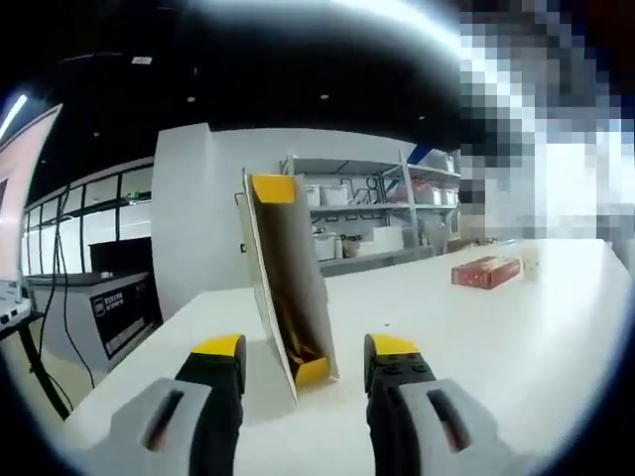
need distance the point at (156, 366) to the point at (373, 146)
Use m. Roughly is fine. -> 3.41 m
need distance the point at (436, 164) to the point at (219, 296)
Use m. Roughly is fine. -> 3.59 m
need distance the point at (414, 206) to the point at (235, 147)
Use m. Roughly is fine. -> 2.40 m
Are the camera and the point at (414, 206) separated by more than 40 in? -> yep
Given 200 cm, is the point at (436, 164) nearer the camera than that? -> nope
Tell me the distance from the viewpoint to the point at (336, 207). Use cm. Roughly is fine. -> 229 cm
